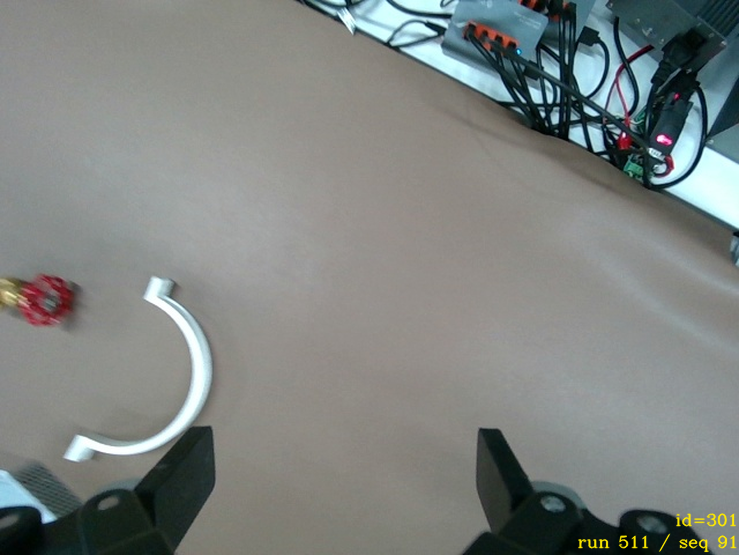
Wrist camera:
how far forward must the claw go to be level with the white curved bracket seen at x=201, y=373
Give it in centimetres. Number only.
27.6
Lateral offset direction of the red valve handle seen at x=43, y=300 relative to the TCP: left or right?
left
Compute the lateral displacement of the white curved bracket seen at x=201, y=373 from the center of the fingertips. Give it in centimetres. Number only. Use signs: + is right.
-16.1
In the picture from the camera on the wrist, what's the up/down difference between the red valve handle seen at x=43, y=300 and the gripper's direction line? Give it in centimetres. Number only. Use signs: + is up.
2.1
